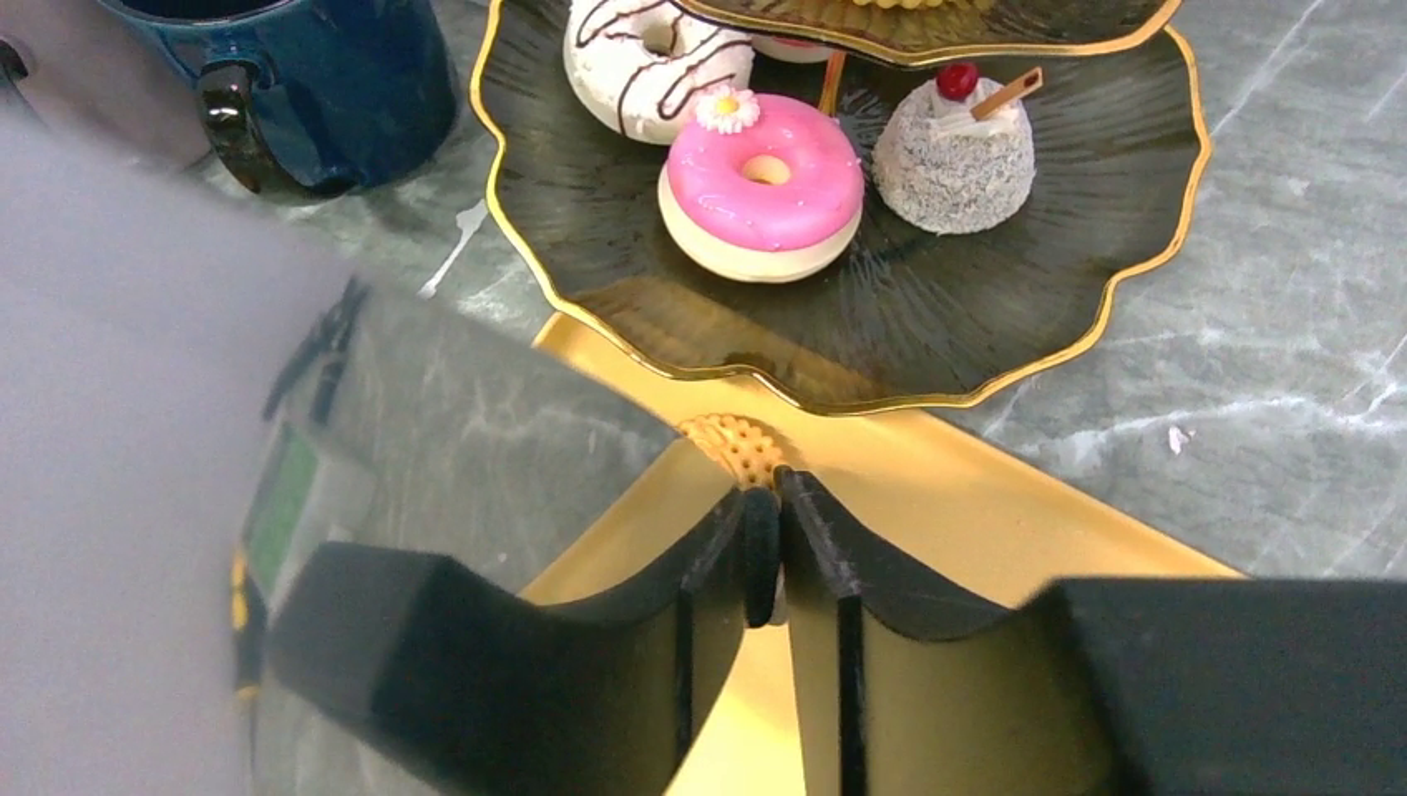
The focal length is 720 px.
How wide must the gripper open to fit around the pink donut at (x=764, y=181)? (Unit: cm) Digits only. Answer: 6.0
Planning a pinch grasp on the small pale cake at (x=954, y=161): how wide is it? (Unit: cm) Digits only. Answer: 5.4
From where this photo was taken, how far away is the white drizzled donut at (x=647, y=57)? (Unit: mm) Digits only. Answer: 246
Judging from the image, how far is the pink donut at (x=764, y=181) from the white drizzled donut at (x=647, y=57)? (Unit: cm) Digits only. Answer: 6.0
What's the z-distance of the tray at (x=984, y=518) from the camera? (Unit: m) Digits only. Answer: 0.228
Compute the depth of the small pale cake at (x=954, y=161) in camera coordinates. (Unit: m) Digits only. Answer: 0.237
